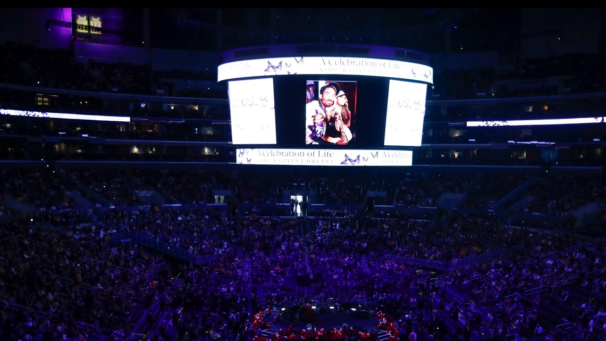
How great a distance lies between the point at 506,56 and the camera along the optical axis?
43156 millimetres

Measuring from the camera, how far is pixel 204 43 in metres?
46.8

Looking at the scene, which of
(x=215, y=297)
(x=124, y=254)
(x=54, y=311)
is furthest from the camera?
(x=124, y=254)

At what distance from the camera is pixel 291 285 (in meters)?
25.1

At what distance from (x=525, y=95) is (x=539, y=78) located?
2.74m

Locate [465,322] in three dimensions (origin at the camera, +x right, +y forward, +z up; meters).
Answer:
(5.93, 18.80, -5.54)

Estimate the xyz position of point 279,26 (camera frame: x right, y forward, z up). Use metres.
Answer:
(-2.06, 46.00, 12.84)

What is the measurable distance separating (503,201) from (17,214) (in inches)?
1160

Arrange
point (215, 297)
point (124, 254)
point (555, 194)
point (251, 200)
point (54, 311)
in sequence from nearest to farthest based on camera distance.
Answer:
point (54, 311) < point (215, 297) < point (124, 254) < point (555, 194) < point (251, 200)

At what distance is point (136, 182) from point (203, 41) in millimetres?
15972

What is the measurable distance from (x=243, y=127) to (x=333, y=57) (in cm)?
667

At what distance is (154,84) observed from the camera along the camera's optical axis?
4344 cm

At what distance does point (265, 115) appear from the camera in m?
28.9

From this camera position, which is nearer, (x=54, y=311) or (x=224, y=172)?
(x=54, y=311)

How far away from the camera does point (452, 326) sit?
19984 millimetres

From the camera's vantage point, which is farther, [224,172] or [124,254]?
[224,172]

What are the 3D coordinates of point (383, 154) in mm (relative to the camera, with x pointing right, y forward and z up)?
(4625, 29641, 946)

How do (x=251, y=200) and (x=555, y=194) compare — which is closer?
(x=555, y=194)

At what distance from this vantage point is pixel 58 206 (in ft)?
100

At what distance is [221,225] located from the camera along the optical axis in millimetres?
32281

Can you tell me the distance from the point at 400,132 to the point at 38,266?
19.4m

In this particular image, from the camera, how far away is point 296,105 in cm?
2819

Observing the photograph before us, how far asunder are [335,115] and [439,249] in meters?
9.34
